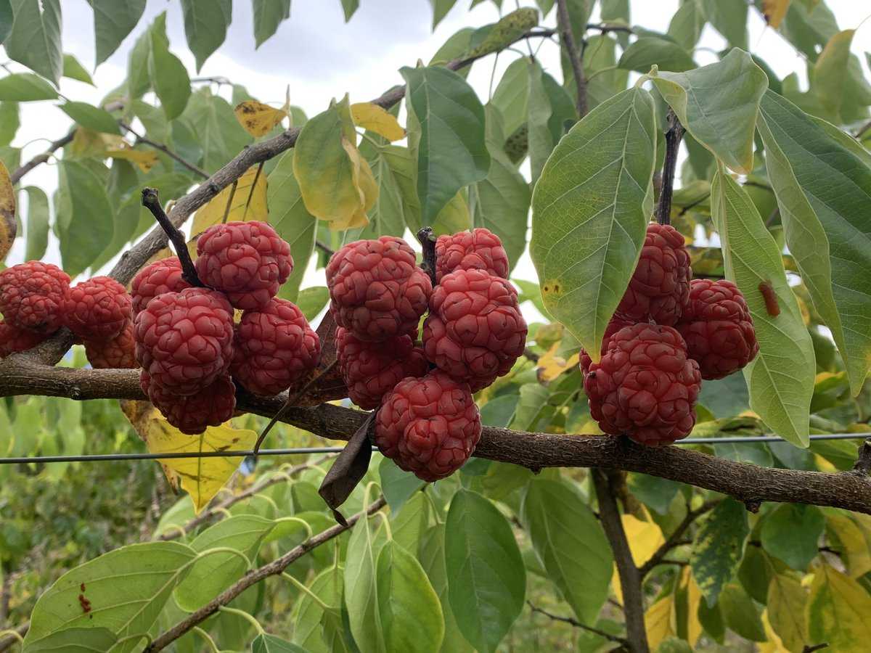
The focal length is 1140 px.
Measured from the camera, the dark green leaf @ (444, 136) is 17in away.
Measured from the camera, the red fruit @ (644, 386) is 13in away.
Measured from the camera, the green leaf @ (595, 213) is 12in away.
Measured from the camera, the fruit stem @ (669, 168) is 13in away.
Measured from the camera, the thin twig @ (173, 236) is 13in away.
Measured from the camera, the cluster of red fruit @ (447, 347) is 12in away.
